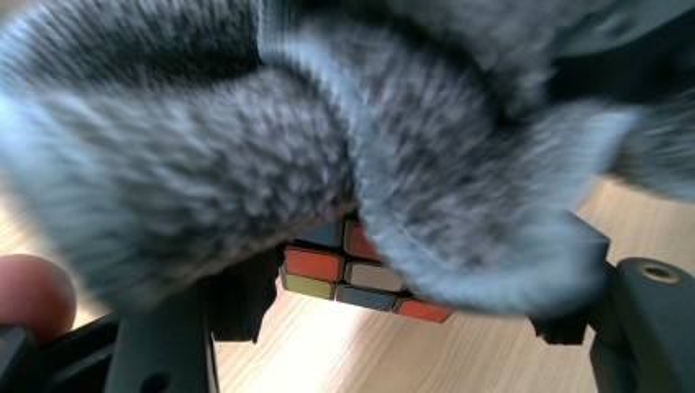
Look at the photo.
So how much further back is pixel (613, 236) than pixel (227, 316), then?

Roughly 10.8 cm farther from the camera.

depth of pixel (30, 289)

Roughly 7.8 cm from the viewpoint.

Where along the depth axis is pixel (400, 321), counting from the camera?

Roughly 18.3 cm.

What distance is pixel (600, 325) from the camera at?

About 8.1 cm.

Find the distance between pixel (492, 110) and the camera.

It's 6.7 cm away.

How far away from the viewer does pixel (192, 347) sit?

6.3 cm or so.

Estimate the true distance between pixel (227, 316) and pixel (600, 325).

Somewhere around 9.0 cm.

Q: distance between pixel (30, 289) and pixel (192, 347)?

Roughly 4.5 cm.

